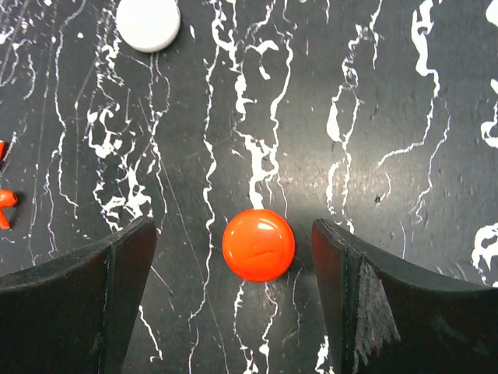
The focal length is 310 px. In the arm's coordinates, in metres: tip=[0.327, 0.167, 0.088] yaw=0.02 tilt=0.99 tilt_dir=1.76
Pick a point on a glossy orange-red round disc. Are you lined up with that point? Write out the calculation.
Glossy orange-red round disc: at (258, 245)
Where the gripper would land, going straight down: (254, 222)
Error right in the picture ≈ 0.003 m
Error up in the picture ≈ -0.015 m
Picture right, in the arm's axes = (cos(yaw), sin(yaw)) = (cos(0.02), sin(0.02)) = (1.000, 0.020)
Picture up, in the arm's axes = (-sin(yaw), cos(yaw)) = (-0.020, 1.000)
Move = error right × picture right + error up × picture up = 0.003 × (1.000, 0.020) + (-0.015) × (-0.020, 1.000) = (0.003, -0.015) m
New position = tip + move = (0.327, 0.167) + (0.003, -0.015) = (0.330, 0.152) m
Distance to move = √(0.003² + (-0.015)²) = 0.015 m
Lined up (within 0.02 m)? 0.015 < 0.02, so yes
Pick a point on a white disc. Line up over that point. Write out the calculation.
White disc: at (148, 23)
Where the gripper would land, going straight down: (254, 222)
Error right in the picture ≈ -0.083 m
Error up in the picture ≈ 0.151 m
Picture right, in the arm's axes = (cos(yaw), sin(yaw)) = (cos(0.02), sin(0.02)) = (1.000, 0.020)
Picture up, in the arm's axes = (-sin(yaw), cos(yaw)) = (-0.020, 1.000)
Move = error right × picture right + error up × picture up = -0.083 × (1.000, 0.020) + 0.151 × (-0.020, 1.000) = (-0.086, 0.149) m
New position = tip + move = (0.327, 0.167) + (-0.086, 0.149) = (0.241, 0.316) m
Distance to move = √((-0.086)² + 0.149²) = 0.172 m
Lined up already (within 0.02 m)? 0.172 ≥ 0.02, so no
